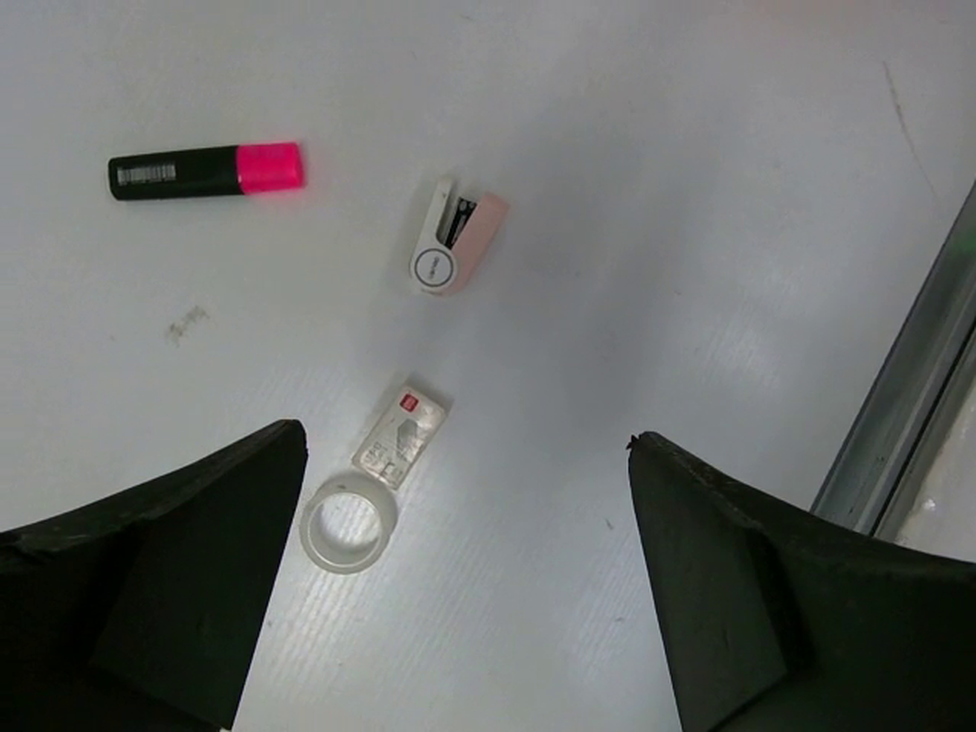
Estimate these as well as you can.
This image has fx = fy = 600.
the pink-capped highlighter at (206, 170) from gripper fingertips:
26.5 centimetres
the metal rail at (900, 412) forward offset from the fingertips along the tool axis:
13.8 centimetres
the pinkish-white eraser at (400, 436) from gripper fingertips:
19.4 centimetres
fingertip-to-metal rail at (900, 412) lateral offset:
right 26.5 centimetres
